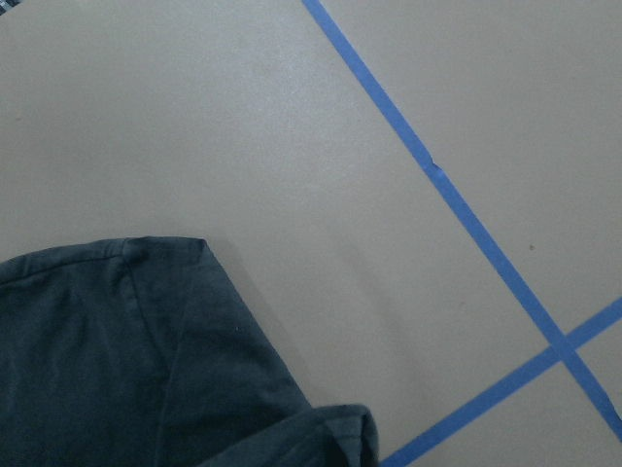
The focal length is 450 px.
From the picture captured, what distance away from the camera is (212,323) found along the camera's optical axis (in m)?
0.271

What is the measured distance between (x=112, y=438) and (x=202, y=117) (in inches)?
8.26

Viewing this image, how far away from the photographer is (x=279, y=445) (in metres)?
0.194

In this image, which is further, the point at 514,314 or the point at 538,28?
the point at 538,28

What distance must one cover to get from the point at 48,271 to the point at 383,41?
0.270 meters

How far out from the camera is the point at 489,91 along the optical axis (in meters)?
0.295

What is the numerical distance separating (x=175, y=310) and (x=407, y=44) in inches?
9.13

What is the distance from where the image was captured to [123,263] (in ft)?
0.941

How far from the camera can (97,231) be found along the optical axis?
0.972 ft

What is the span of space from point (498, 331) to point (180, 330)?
192 mm

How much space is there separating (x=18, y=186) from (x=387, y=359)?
27.0cm

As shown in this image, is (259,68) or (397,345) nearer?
(397,345)

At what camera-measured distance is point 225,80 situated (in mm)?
309

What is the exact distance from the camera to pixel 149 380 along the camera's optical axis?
0.271 m

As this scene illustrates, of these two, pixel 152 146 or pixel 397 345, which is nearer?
pixel 397 345

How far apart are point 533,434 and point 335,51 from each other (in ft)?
0.884

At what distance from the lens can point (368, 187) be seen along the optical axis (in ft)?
0.951

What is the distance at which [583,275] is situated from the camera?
0.894 feet

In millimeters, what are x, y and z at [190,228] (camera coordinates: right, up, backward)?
(-79, 3, -293)

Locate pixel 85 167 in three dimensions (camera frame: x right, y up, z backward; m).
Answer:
(-0.154, 0.043, -0.304)

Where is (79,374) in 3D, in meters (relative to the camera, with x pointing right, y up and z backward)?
(-0.145, -0.089, -0.280)
